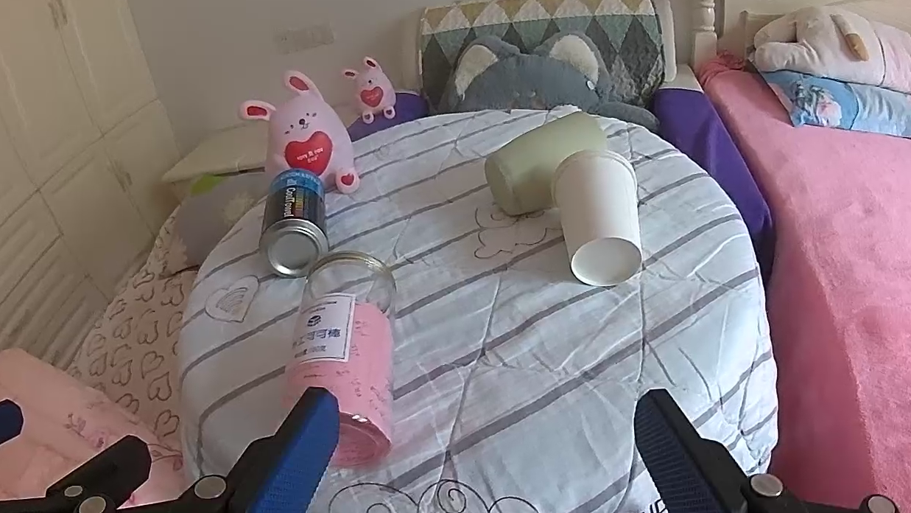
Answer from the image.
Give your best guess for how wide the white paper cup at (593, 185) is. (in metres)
I'd say 0.059 m.
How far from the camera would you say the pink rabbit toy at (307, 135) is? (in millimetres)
480 mm or so.
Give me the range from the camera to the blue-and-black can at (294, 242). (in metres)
About 0.377 m from the camera.
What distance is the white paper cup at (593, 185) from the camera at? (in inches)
It's roughly 13.1 in from the lens.
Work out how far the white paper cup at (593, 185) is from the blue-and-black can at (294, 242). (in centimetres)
Estimated: 25.7 cm.
